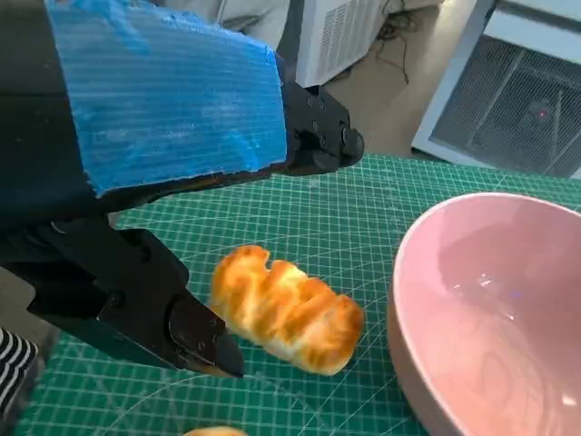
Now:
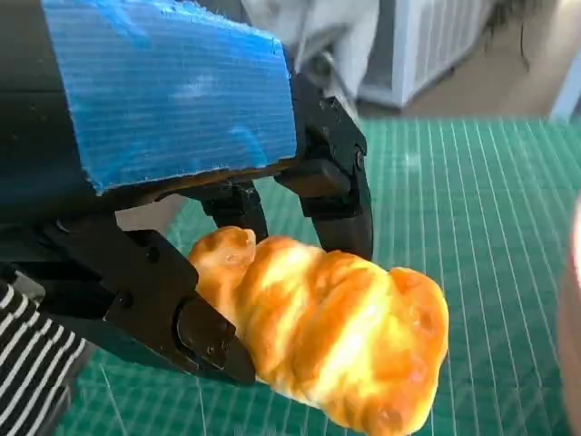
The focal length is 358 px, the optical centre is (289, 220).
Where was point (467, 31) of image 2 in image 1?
[362, 39]
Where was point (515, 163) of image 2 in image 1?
[382, 191]
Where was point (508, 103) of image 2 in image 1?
[390, 110]
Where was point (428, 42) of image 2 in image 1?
[329, 45]
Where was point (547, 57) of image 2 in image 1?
[421, 74]
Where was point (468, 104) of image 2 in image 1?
[359, 106]
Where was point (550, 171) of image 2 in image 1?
[403, 199]
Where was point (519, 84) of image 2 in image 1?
[399, 94]
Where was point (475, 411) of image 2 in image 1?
hidden
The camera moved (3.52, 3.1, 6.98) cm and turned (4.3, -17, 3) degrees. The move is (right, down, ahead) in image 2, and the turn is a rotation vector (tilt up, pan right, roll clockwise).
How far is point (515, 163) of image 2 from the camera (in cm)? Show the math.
In image 1: (382, 191)
Lens distortion: small
Corrected for the turn = (382, 191) rotated by (-4.3, 17, -3) degrees = (507, 208)
Disparity in y = 208 - 163 = 45 px
Pixels from centre = 208 - 220 = -12 px
Depth = (focal length * move down - pixels from centre * move ahead) / disparity = (358 * 3.1 - (-12) * 6.98) / 45 = (1109.8 - (-83.76)) / 45 = 1193.56 / 45 = 26.5 cm
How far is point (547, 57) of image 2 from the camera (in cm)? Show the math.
In image 1: (421, 74)
Lens distortion: small
Corrected for the turn = (421, 74) rotated by (-4.3, 17, -3) degrees = (545, 72)
Disparity in y = 72 - 57 = 15 px
Pixels from centre = 72 - 220 = -148 px
Depth = (focal length * move down - pixels from centre * move ahead) / disparity = (358 * 3.1 - (-148) * 6.98) / 15 = (1109.8 - (-1033.04)) / 15 = 2142.84 / 15 = 142.9 cm
